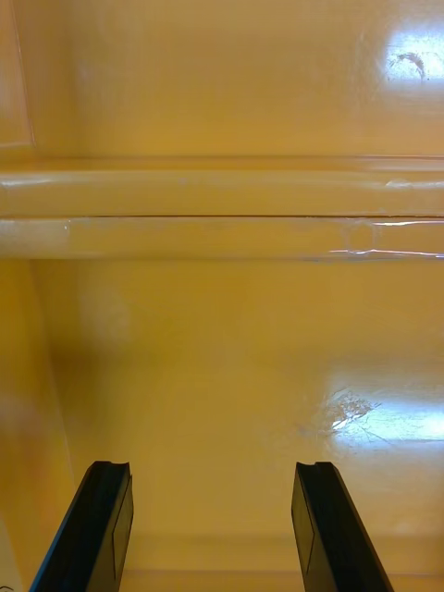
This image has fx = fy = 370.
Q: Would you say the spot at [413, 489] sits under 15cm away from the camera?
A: no
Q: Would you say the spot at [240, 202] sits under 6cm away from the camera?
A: no
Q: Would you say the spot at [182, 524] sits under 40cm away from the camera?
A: yes
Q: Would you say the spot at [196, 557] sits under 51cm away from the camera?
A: yes
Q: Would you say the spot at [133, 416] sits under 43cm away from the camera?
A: yes
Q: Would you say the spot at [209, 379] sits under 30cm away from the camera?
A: yes
